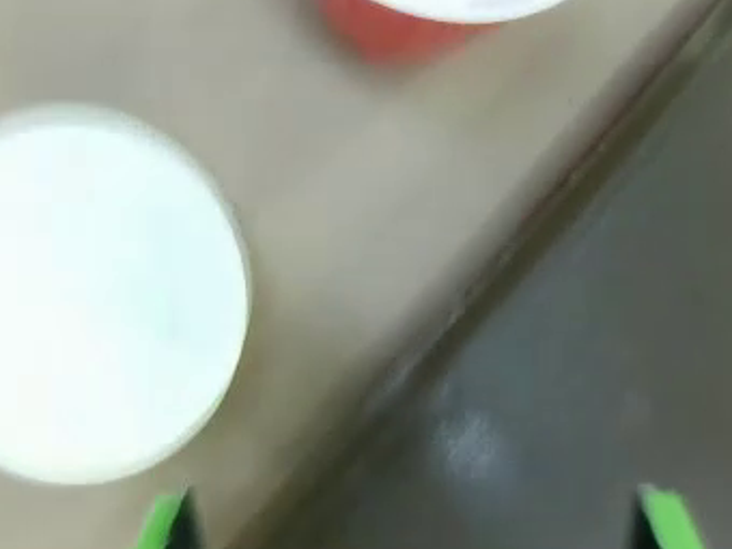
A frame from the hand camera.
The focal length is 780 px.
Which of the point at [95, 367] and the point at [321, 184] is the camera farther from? the point at [321, 184]
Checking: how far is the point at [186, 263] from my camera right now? 23.0 centimeters
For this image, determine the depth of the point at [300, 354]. 28.2 centimeters
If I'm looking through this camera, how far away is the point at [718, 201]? 29.5 centimeters
